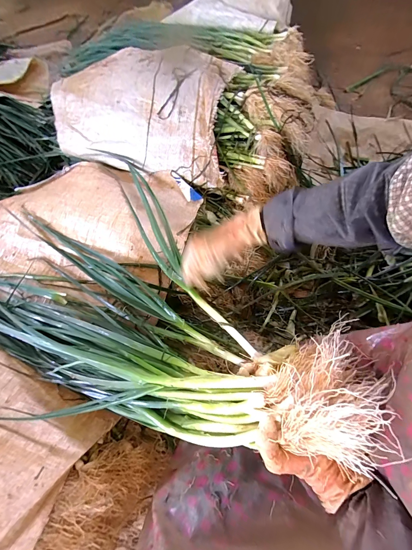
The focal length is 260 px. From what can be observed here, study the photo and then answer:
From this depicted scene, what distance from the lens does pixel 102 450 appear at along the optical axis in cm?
46.7

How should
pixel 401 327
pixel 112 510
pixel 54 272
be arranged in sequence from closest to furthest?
pixel 401 327, pixel 112 510, pixel 54 272

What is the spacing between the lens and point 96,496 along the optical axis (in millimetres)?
433

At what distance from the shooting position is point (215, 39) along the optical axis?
0.835m

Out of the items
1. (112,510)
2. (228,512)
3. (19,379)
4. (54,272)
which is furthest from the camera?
(54,272)

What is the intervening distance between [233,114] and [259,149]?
108 millimetres

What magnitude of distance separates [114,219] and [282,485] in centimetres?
61.4

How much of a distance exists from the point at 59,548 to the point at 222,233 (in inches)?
20.83

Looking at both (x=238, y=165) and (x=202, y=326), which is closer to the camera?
(x=202, y=326)

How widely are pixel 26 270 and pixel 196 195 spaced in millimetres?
496

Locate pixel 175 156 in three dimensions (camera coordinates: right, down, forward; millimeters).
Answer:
(-79, -309, 688)

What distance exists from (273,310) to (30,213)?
0.723 metres

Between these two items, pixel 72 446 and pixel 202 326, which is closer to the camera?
pixel 72 446

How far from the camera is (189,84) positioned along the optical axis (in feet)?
2.159

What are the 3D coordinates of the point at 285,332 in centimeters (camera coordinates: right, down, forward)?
(19.9, 14.5, 66.2)

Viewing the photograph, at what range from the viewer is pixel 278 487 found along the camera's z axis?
326 millimetres

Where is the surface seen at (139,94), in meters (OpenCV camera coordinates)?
(-0.174, -0.469, 0.689)

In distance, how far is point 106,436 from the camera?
495 millimetres

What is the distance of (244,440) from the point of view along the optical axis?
324 millimetres

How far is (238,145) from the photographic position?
0.681 metres

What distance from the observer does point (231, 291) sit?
2.051 feet

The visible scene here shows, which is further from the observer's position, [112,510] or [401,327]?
[112,510]

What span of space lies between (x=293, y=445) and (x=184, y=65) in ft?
2.819
